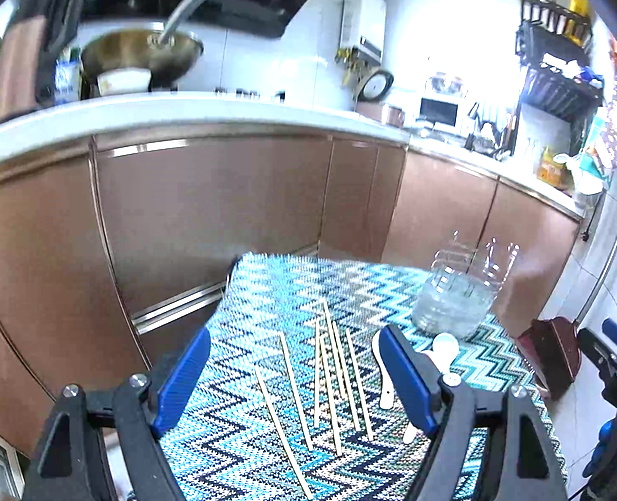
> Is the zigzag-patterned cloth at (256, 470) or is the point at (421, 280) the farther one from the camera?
point at (421, 280)
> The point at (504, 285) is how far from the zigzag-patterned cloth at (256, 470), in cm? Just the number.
120.8
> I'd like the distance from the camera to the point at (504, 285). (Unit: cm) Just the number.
92.9
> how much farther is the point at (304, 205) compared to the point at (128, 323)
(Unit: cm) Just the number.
28.4
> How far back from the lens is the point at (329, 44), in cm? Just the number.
115.9
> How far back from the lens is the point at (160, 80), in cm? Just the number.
44.4
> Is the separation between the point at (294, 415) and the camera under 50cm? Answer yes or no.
yes
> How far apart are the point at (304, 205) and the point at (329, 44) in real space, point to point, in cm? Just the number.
120.7
